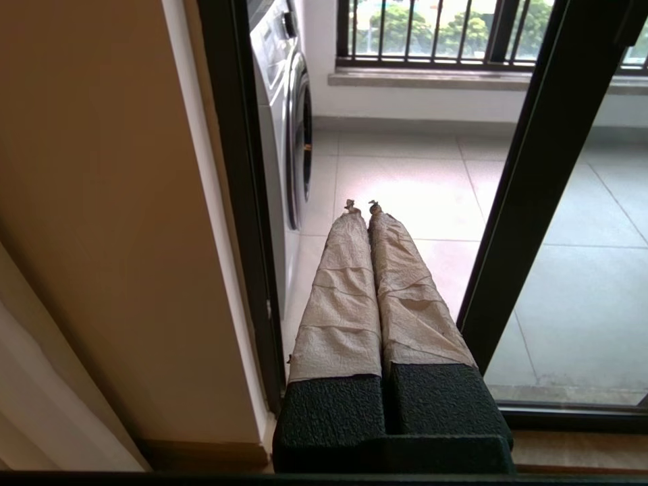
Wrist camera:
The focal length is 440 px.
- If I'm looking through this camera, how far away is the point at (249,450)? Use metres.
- approx. 1.028 m
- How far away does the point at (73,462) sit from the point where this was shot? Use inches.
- approx. 32.8 in
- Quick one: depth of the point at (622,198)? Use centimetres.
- approx. 68.7 cm
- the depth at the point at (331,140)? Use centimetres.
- approx. 219.7 cm
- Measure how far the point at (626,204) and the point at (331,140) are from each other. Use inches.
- approx. 64.2 in
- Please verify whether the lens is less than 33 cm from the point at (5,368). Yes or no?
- no
